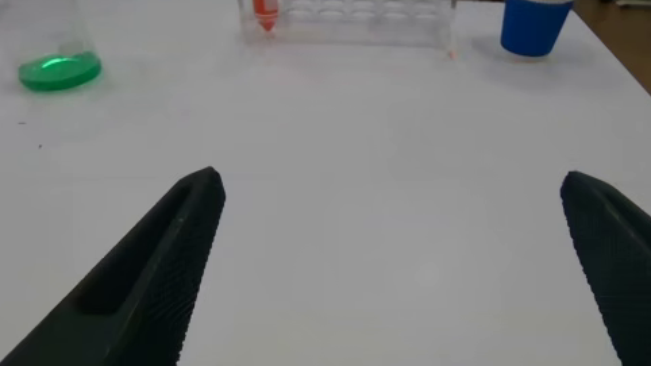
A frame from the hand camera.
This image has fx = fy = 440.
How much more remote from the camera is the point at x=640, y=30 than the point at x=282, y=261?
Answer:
~202.8 cm
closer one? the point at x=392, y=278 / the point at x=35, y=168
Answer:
the point at x=392, y=278
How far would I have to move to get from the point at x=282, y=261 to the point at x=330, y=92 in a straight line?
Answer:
~21.2 cm
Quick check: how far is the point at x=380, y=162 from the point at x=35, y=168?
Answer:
~27.3 cm
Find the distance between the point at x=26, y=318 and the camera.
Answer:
~26.1 cm
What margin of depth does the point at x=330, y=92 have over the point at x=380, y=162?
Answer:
~8.3 cm
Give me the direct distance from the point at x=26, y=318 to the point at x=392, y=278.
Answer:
~21.5 cm
